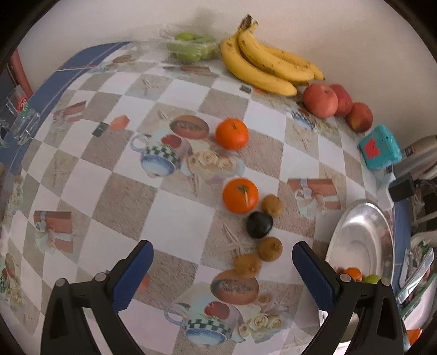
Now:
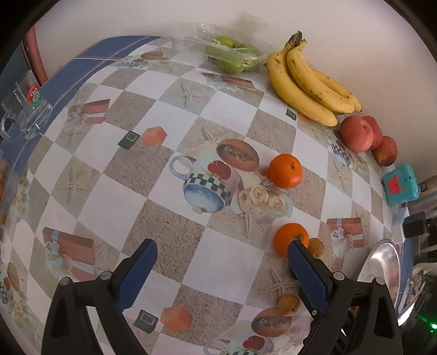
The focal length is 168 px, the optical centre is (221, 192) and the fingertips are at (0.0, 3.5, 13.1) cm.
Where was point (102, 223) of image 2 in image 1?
[78, 196]
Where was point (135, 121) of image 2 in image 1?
[105, 114]
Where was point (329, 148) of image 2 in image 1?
[288, 115]
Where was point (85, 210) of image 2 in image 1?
[66, 189]
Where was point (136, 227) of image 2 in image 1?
[103, 195]
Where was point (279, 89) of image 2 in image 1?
[233, 69]
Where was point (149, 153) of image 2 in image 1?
[115, 136]
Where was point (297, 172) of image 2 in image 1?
[240, 132]
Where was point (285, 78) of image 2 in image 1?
[237, 58]
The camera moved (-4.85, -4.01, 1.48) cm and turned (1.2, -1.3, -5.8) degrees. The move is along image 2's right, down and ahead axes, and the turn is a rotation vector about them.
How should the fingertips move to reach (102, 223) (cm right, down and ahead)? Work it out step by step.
Same point in image 1: (78, 196)
Lens distortion: too large to triangulate
Depth ≈ 13.8 cm
Right of the camera ≈ -12.1 cm
Down from the camera ≈ 3.1 cm
Offset = (right, down, depth) - fingertips = (-12.1, 3.1, 13.8) - (0.0, 3.5, 13.1) = (-12.1, -0.4, 0.7) cm
Would closing now pinch that exact spot? no
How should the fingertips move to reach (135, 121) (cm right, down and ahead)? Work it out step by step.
Same point in image 1: (105, 114)
Lens distortion: too large to triangulate
Depth ≈ 18.0 cm
Right of the camera ≈ -11.0 cm
Down from the camera ≈ -9.1 cm
Offset = (right, down, depth) - fingertips = (-11.0, -9.1, 18.0) - (0.0, 3.5, 13.1) = (-11.0, -12.6, 4.9) cm
Would closing now pinch that exact spot? no
